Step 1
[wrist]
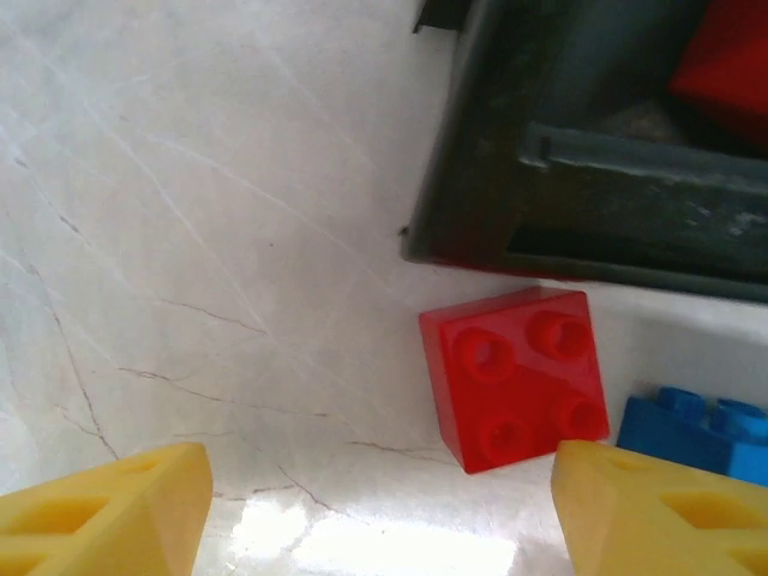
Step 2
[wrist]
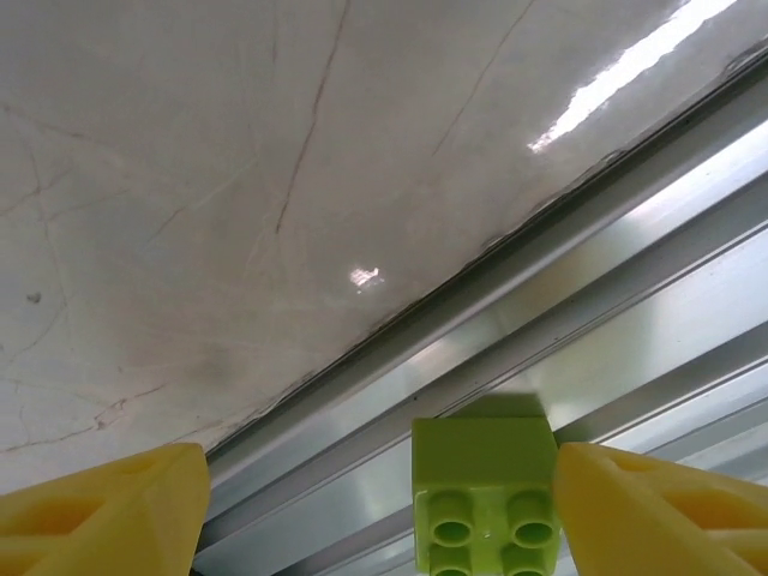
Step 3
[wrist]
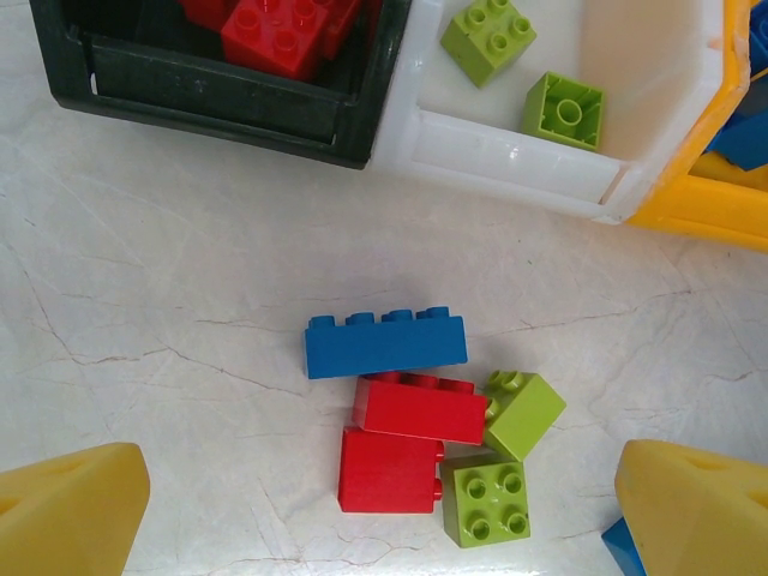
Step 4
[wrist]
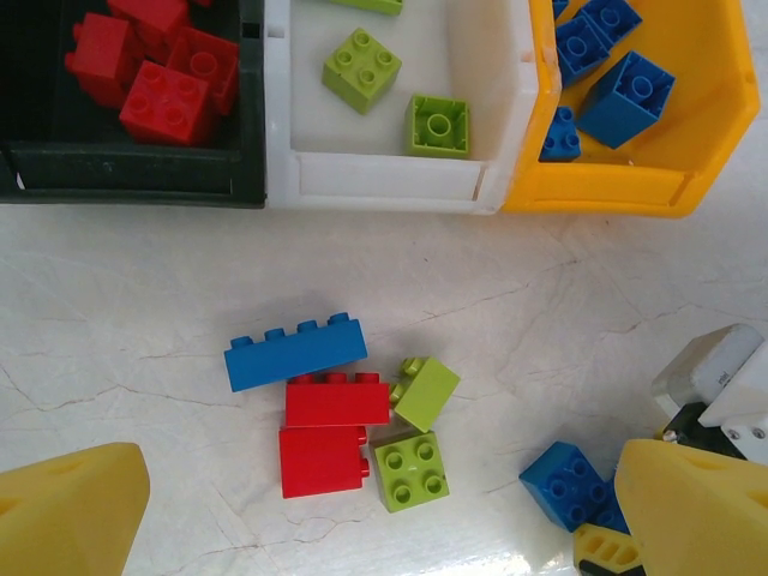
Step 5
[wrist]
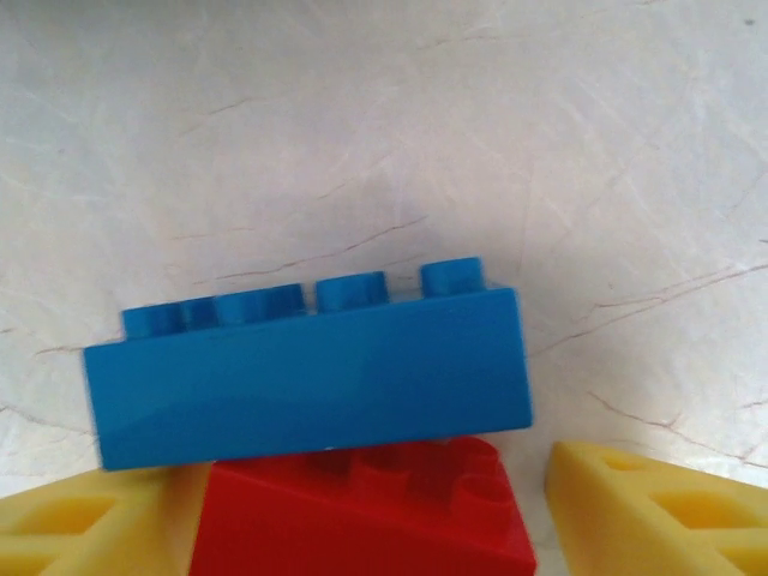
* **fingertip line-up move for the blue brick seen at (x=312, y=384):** 10 millimeters left; 32 millimeters up.
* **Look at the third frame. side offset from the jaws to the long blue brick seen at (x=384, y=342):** 2 millimeters right.
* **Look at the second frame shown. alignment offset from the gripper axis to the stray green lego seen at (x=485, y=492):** 21 millimeters right; 7 millimeters down.
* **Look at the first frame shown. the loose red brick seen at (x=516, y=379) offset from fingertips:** 27 millimeters right; 14 millimeters up; 9 millimeters forward.
